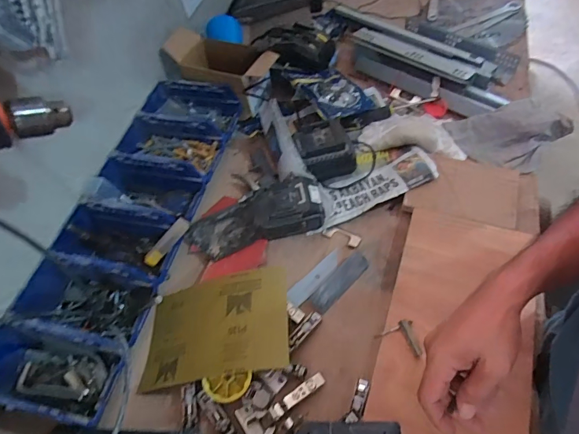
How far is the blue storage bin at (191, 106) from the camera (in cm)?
78.5
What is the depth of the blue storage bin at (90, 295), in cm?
57.5
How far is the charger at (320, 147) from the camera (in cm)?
70.9
